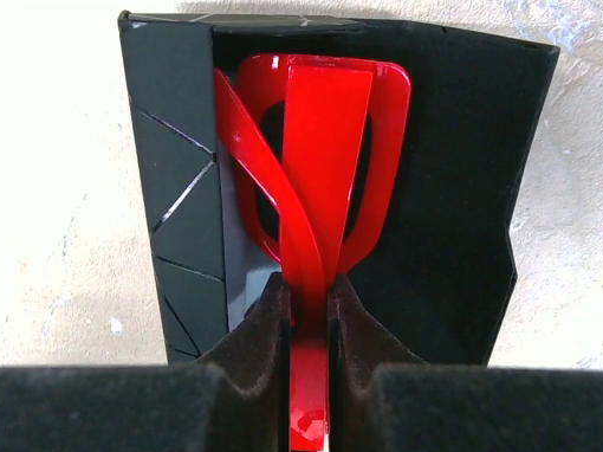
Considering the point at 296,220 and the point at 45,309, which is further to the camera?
the point at 45,309

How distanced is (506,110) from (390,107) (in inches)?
1.50

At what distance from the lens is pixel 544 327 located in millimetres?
173

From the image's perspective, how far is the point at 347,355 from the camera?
0.268ft

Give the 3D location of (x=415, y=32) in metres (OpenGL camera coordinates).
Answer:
(0.031, 0.052, -0.124)

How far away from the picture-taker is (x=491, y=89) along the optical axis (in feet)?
0.411

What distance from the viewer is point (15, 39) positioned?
13.7cm

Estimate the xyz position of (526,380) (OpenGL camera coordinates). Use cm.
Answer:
(1.7, -1.1, -3.3)

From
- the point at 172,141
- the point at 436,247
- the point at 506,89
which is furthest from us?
the point at 436,247

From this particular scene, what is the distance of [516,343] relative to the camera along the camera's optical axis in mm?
177

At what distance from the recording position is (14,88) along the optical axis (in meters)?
0.144

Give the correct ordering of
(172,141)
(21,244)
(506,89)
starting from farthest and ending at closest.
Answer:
(21,244) → (506,89) → (172,141)

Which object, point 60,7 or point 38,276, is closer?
point 60,7

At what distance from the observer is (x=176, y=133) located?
0.101m

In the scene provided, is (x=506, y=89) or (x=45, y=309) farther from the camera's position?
(x=45, y=309)

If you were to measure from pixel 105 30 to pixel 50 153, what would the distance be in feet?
0.150

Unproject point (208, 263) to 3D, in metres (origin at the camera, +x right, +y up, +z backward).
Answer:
(-0.023, -0.009, -0.116)

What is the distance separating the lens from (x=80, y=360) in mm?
197

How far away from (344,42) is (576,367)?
0.155m

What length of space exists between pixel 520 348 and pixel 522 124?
3.72 inches

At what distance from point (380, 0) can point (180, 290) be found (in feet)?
0.308

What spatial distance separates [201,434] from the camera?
1.27 inches
